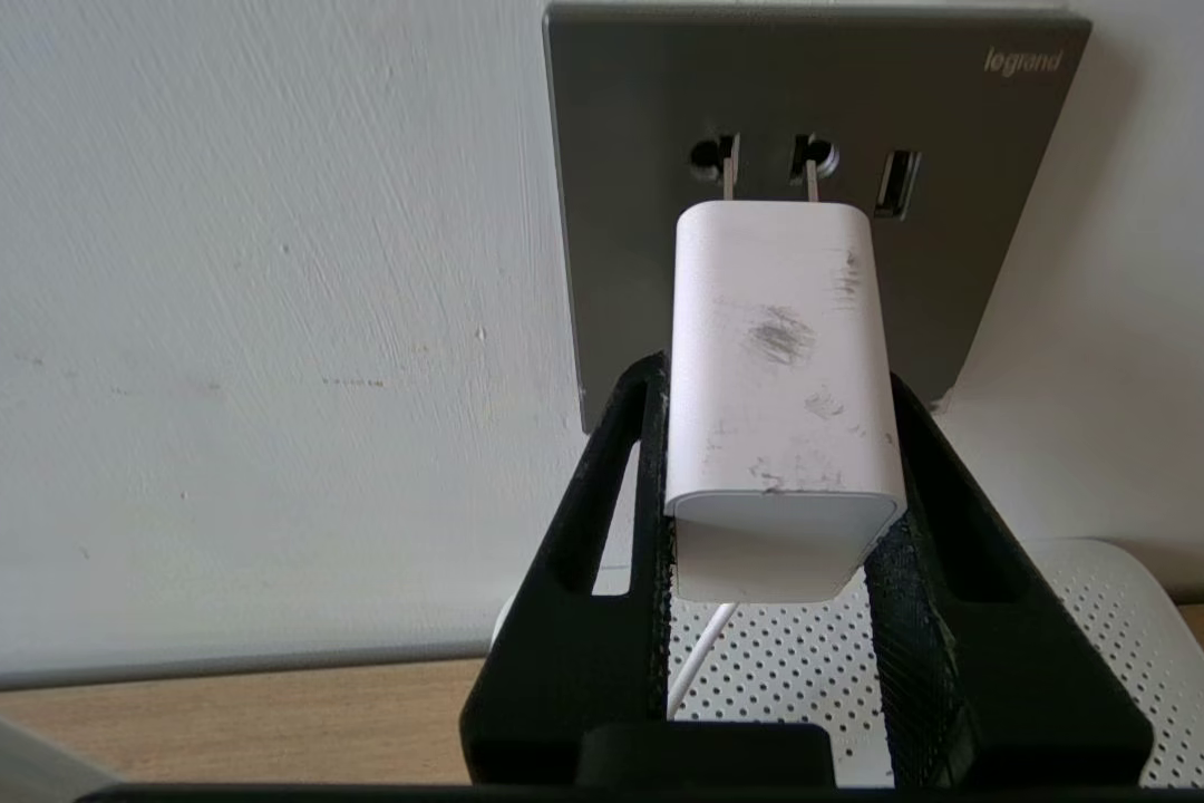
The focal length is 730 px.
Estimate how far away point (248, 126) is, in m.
0.125
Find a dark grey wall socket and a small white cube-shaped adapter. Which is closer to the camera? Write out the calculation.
Dark grey wall socket: at (922, 90), depth ~ 11.9 cm
Small white cube-shaped adapter: at (783, 442), depth ~ 8.0 cm
Depths: 8.0 < 11.9
Answer: small white cube-shaped adapter
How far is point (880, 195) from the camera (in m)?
0.133
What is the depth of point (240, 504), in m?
0.191
